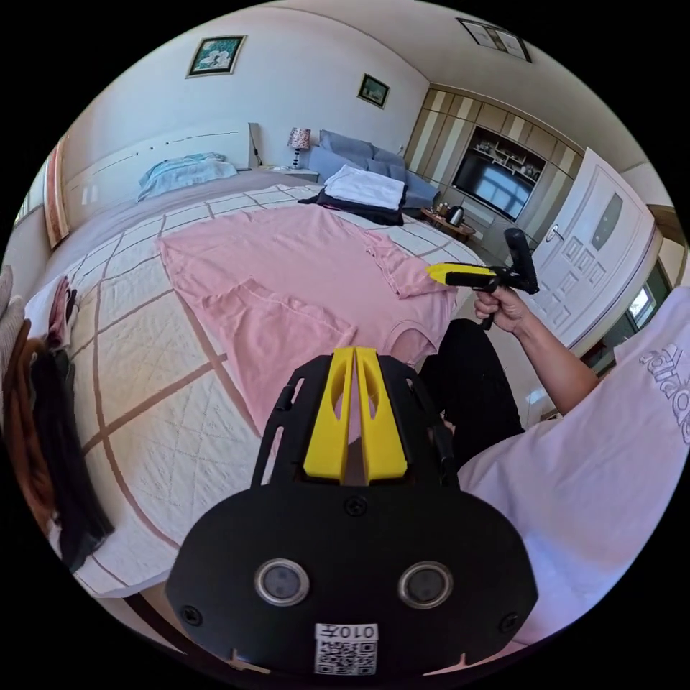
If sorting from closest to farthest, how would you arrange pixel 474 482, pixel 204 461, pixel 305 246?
pixel 204 461 → pixel 474 482 → pixel 305 246

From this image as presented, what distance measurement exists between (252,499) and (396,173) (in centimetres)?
401.8

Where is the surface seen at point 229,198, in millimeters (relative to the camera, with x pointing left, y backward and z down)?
(572, -702, -747)

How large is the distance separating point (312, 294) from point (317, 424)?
0.32 meters

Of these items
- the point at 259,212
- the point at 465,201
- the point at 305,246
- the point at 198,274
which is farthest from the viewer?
the point at 465,201

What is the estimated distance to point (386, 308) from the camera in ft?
1.32

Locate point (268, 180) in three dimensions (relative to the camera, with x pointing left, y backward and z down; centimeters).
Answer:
(55.7, -104.0, -121.0)

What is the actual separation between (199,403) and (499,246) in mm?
4510

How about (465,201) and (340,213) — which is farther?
(465,201)

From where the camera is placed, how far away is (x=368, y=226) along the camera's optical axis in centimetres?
68.7

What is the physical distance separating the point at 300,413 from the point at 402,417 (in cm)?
4.2

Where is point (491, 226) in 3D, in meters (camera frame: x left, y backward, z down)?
(-2.659, -2.733, -2.329)

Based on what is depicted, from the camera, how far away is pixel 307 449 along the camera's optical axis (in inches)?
2.71

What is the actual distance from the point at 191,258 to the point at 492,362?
818 mm

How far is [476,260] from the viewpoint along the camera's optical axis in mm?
764

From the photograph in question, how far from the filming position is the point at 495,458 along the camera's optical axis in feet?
0.90

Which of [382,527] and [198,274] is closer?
[382,527]

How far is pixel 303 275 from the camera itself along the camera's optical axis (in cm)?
39.5

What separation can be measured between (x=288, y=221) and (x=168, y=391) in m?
0.61

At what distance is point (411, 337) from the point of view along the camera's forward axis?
41.1 cm

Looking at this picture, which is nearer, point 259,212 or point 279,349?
point 279,349

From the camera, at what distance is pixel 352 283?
1.365 ft

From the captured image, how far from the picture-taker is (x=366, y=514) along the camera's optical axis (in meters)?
0.04
